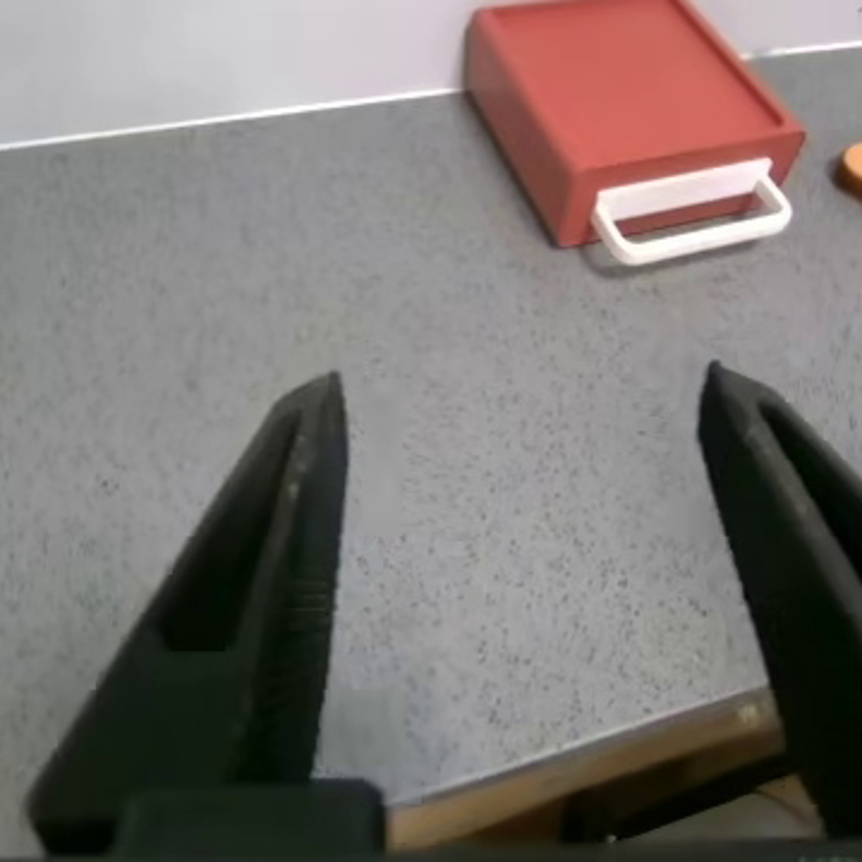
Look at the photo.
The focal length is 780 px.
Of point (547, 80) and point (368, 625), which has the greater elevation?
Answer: It's point (547, 80).
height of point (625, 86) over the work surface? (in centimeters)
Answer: It's 7.0 cm up.
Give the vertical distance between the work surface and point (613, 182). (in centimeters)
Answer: It's 6.3 cm up.
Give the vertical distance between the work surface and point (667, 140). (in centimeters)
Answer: It's 7.4 cm up.
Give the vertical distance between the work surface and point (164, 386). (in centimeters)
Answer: It's 0.0 cm up.
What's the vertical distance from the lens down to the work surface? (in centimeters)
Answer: It's 42.5 cm up.
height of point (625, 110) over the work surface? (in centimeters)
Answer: Its height is 7.2 cm.
